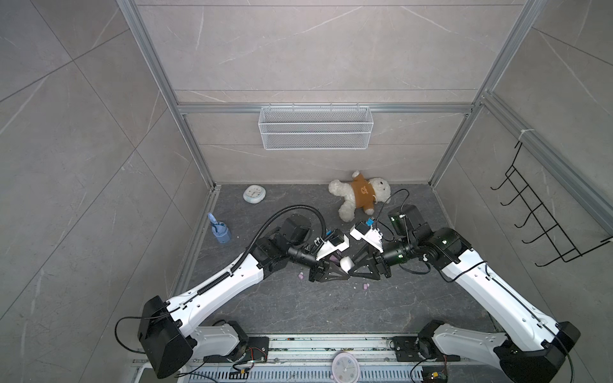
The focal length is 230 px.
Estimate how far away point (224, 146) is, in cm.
109.1
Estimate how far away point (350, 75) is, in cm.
85.6
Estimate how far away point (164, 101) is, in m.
0.89
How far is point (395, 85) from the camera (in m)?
0.89
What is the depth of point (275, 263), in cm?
52.3
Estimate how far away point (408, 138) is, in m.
1.09
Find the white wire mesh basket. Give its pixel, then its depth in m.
(279, 127), 0.915 m
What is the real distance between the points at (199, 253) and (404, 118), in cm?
104.1
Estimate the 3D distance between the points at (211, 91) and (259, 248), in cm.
70.7
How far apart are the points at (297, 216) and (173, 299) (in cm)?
30.1
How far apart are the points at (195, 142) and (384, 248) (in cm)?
93.5
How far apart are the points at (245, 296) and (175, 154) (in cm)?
64.6
